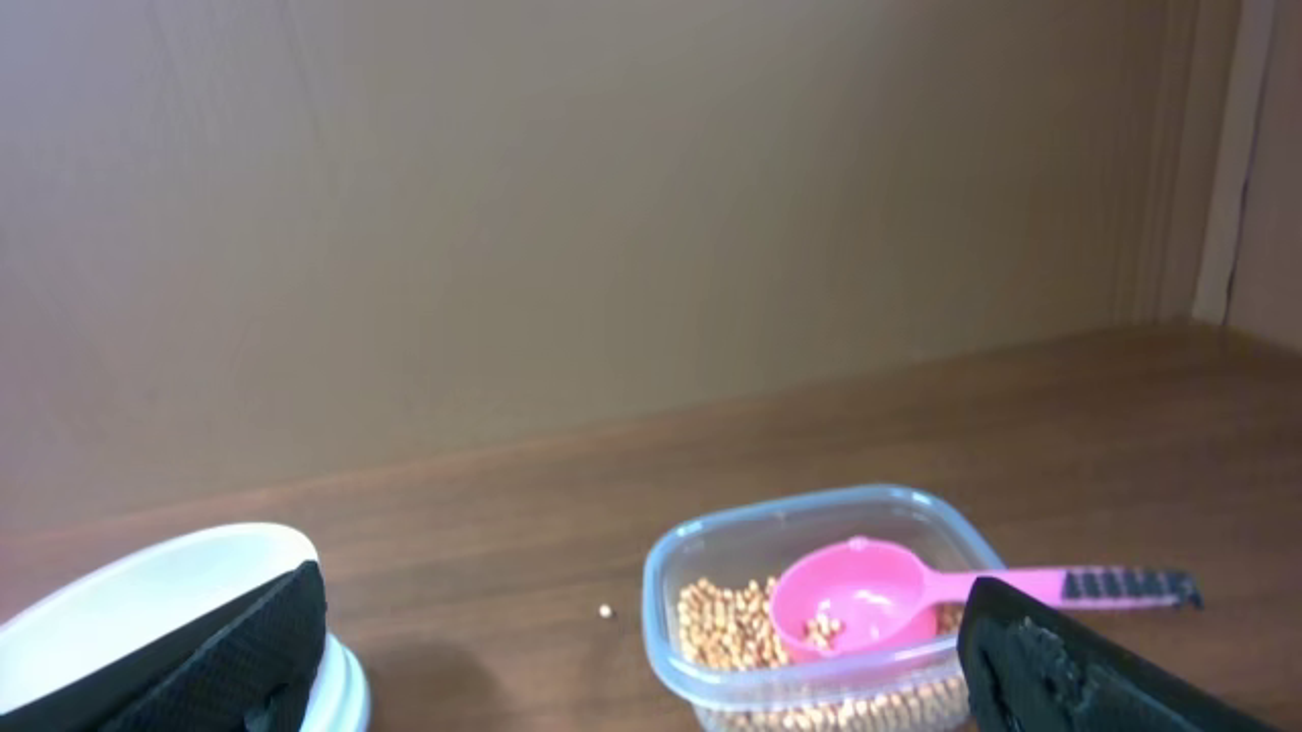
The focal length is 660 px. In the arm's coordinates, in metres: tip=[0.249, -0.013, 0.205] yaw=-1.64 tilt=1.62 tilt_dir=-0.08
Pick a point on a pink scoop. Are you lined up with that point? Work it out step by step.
Pink scoop: at (861, 582)
Going straight down, the gripper lands: below the picture
Error right in the picture ≈ 0.077 m
Error up in the picture ≈ 0.192 m
Picture right, in the arm's axes = (cos(yaw), sin(yaw)) = (cos(-1.64), sin(-1.64)) = (-0.069, -0.998)
Picture up, in the arm's axes = (-sin(yaw), cos(yaw)) = (0.998, -0.069)
Move = error right * picture right + error up * picture up = 0.077 * (-0.069, -0.998) + 0.192 * (0.998, -0.069) = (0.186, -0.090) m
New position = tip + move = (0.249, -0.013) + (0.186, -0.090) = (0.435, -0.103) m
Distance to move = sqrt(0.186^2 + (-0.090)^2) = 0.207 m
Lined up (within 0.02 m)? 0.207 >= 0.02, so no
